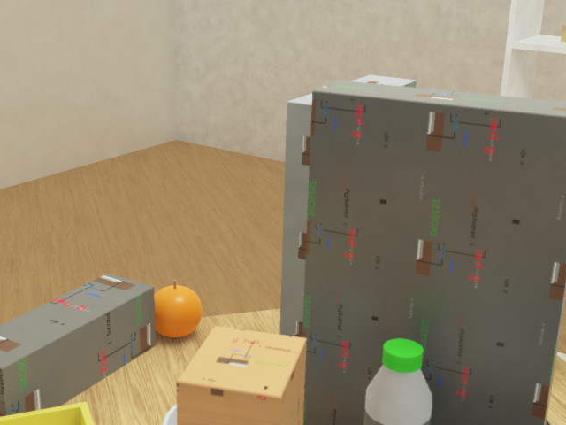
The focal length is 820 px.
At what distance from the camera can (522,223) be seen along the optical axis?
61.0cm

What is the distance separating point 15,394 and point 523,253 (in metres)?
0.452

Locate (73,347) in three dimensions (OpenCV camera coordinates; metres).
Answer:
(-0.200, 0.129, 0.780)

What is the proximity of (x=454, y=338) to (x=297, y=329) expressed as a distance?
0.206m

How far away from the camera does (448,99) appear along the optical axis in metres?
0.624

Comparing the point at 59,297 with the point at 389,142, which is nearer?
the point at 389,142

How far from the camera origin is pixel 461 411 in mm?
675

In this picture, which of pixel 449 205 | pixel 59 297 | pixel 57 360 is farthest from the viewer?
pixel 59 297

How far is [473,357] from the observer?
2.154ft

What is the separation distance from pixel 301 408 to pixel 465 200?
20.6cm

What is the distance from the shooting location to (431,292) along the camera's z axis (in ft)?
2.148

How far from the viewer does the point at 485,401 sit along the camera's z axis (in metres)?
0.664

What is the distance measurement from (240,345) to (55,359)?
1.027ft

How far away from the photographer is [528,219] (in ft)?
1.993

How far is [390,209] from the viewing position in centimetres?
64.8

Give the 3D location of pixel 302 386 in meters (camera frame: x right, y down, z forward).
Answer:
(0.013, 0.113, 0.531)

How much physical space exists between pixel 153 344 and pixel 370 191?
361mm

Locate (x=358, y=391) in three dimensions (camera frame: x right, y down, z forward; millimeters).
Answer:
(65, 155, 708)

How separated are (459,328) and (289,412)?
21.4 centimetres

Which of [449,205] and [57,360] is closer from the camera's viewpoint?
[449,205]

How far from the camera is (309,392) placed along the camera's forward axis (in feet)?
2.390

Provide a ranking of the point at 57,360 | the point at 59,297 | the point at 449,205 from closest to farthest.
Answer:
the point at 449,205 < the point at 57,360 < the point at 59,297
